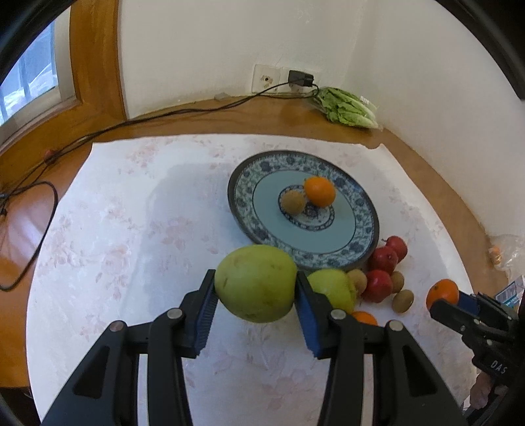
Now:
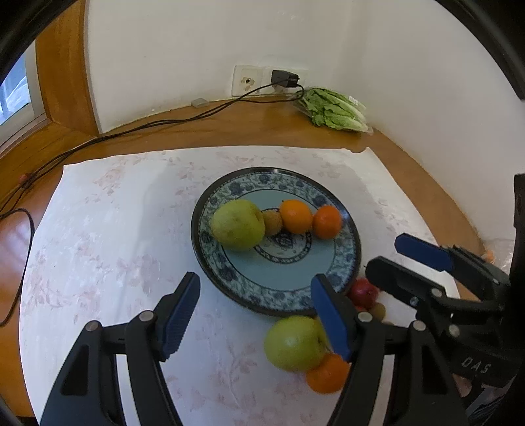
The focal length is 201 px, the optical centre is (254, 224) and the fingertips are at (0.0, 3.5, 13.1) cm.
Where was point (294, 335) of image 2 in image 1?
[330, 281]
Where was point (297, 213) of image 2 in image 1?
[320, 188]
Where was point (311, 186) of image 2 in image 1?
[332, 169]
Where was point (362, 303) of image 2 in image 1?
[383, 267]
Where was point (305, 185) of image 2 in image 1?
[327, 168]
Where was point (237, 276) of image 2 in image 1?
[269, 237]
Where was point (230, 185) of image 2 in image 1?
[261, 163]
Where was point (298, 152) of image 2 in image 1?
[318, 143]
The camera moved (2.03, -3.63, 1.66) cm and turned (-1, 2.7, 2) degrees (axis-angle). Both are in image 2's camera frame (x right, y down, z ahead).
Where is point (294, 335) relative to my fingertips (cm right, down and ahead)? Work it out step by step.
Match in image 1: (330, 281)
Lens distortion: too large to triangulate
Depth by eye ≈ 11.3 cm
Right of the camera ≈ 2.6 cm
Down from the camera ≈ 7.1 cm
From the fingertips = (right, down, depth) − fingertips = (2.6, 7.1, 11.3) − (0.0, 3.5, 13.1) = (2.6, 3.6, -1.8) cm
Would the fingertips close on that exact spot? no
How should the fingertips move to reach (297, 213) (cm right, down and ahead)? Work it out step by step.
Match in image 1: (320, 188)
Lens distortion: too large to triangulate
Depth by eye ≈ 18.8 cm
Right of the camera = (x − centre x) × depth / focal length = (297 − 254) × 18.8 / 201 = 4.0 cm
Down from the camera = (y − centre y) × depth / focal length = (213 − 224) × 18.8 / 201 = -1.0 cm
From the fingertips = (right, down, depth) − fingertips = (4.0, -1.0, 18.8) − (0.0, 3.5, 13.1) = (4.0, -4.5, 5.7) cm
Would the fingertips close on that exact spot? no
